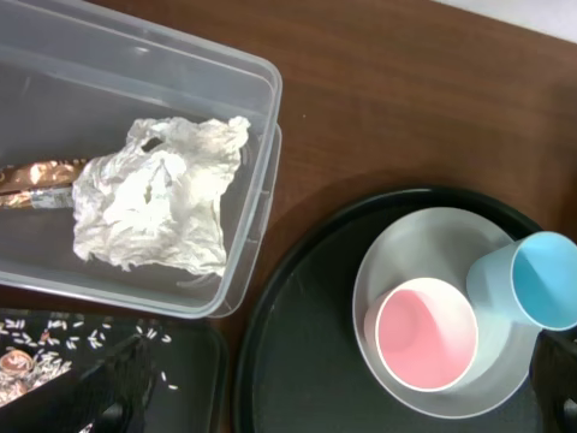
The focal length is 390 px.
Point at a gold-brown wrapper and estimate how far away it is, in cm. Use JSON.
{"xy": [30, 185], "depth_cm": 29.6}
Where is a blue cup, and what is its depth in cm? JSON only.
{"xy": [530, 280], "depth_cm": 36.2}
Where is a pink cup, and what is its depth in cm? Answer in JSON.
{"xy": [421, 328], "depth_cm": 29.1}
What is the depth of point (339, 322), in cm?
35.1
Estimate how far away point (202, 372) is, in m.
0.317
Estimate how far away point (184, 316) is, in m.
0.310
